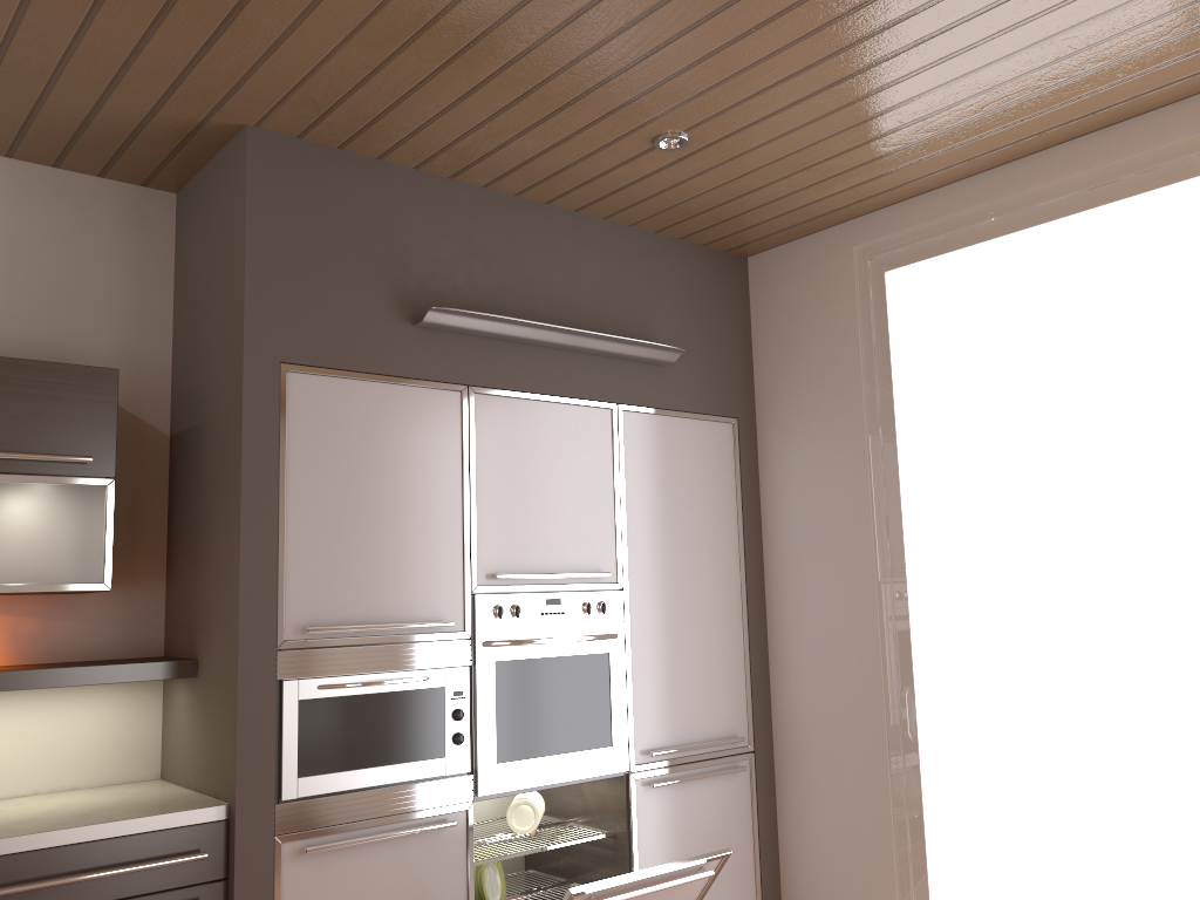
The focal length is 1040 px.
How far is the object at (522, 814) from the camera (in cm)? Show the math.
Edge pixels: (524, 794), (524, 835)
True span ≈ 13.5 cm
Span in pixels = 835 - 794 = 41 px
Depth = focal length · true span / span in pixels = 1040 · 13.5 / 41 = 342.4 cm
